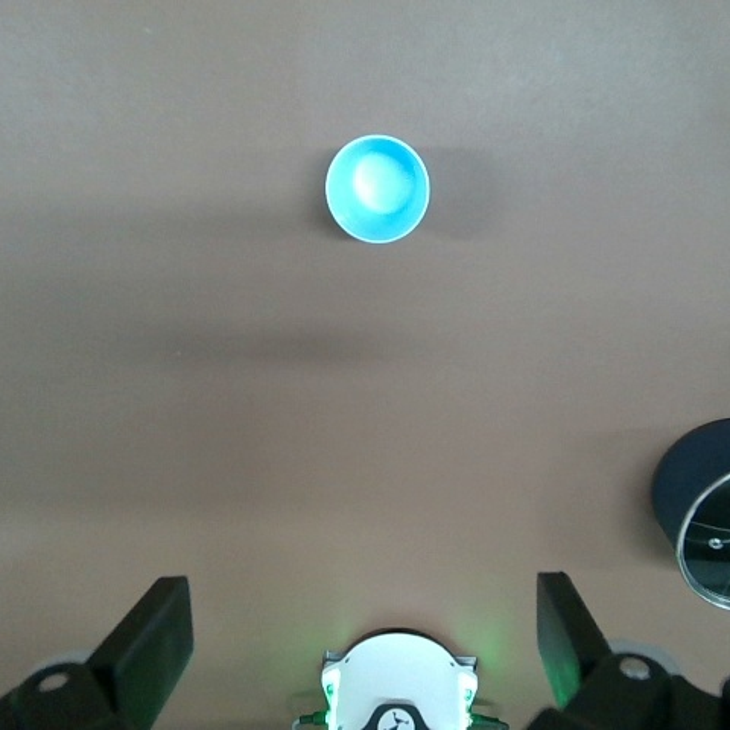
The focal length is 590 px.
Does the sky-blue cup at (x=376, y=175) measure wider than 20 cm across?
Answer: Nope.
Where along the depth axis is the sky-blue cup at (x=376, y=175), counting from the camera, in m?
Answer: It's 0.485 m away.
